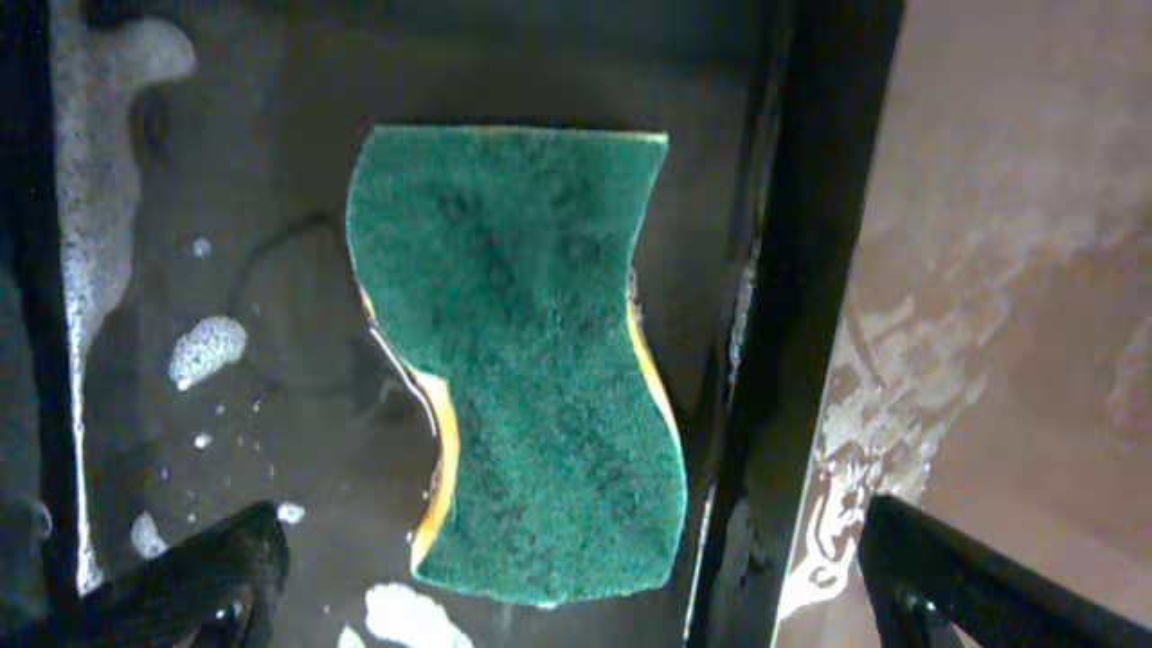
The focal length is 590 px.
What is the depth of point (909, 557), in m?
0.082
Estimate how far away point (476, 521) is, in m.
0.141
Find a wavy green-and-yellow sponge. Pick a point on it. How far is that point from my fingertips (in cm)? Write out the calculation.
Where the fingertips would meet: at (573, 532), depth: about 9.5 cm
Wavy green-and-yellow sponge: at (522, 360), depth: about 13.4 cm
Forward = object depth - fingertip depth = 13.4 - 9.5 = 3.9 cm
Right of the fingertips: about -1.2 cm
Down from the fingertips: about -2.6 cm
Straight-line distance = sqrt(forward^2 + right^2 + down^2) = sqrt(3.9^2 + (-1.2)^2 + (-2.6)^2) = 4.8 cm
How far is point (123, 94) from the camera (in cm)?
13.7
